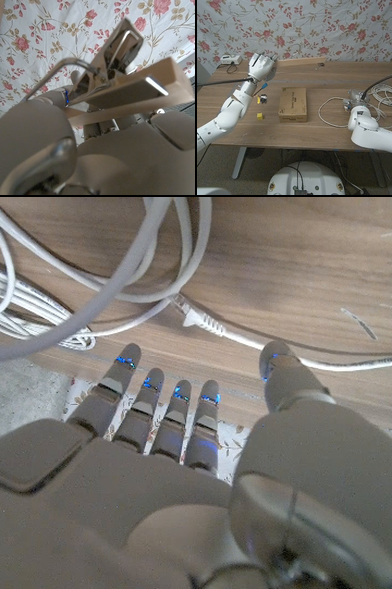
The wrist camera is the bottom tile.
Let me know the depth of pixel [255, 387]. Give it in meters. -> 0.31 meters
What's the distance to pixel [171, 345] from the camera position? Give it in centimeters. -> 26 centimeters
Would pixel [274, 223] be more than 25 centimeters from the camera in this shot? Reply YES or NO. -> NO
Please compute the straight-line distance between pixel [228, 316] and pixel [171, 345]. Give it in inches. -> 4 inches
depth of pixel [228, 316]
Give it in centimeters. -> 18 centimeters
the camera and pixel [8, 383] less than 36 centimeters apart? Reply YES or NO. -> NO
